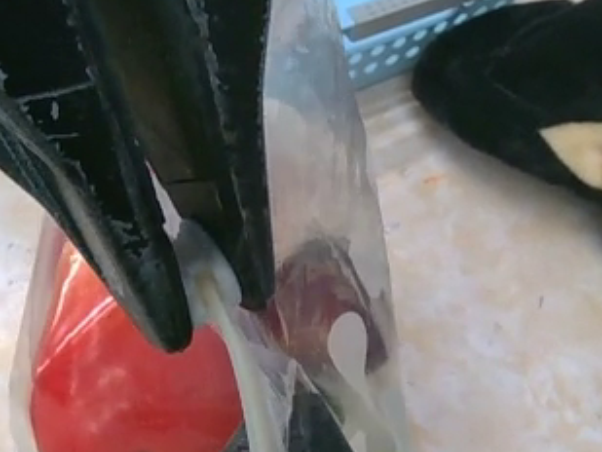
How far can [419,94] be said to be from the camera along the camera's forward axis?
0.44 meters

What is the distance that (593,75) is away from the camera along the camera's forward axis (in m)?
0.37

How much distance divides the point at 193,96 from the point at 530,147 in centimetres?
33.1

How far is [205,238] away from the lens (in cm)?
11.4

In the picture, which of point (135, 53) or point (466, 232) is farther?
point (466, 232)

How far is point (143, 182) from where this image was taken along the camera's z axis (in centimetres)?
9.1

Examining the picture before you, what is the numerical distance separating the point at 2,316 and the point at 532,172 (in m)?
0.28

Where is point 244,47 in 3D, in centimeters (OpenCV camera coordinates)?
(-0.6, -2.0, 8.8)

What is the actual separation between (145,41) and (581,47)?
32.4cm

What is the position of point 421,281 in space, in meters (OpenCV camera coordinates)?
(0.065, 0.030, 0.408)

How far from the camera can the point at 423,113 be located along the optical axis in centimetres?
46.4

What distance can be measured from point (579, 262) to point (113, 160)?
38.6 cm

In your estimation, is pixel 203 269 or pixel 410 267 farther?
pixel 410 267

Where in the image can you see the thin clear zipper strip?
[248,357]

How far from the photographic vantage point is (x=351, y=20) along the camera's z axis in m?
0.38

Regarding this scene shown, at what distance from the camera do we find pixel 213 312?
11.4cm

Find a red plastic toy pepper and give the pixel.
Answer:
[127,392]

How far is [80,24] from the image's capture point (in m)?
0.07
